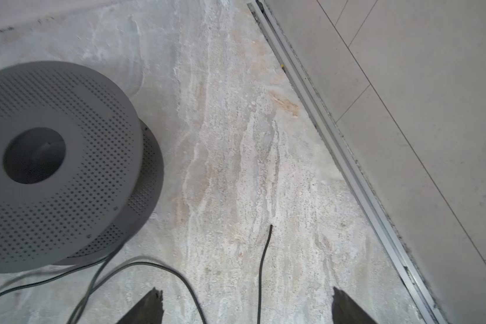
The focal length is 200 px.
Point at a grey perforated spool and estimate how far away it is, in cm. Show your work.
Location: (59, 136)
Edge pixels: (58, 62), (58, 260)
Size in the image = 260 - 62 = 198 px
Physical size ≈ 19.3 cm
Depth = focal length * physical size / size in the image = 200 * 19.3 / 198 = 19.5 cm
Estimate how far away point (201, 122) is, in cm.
28.5
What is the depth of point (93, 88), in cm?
20.9
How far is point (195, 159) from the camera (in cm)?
27.1
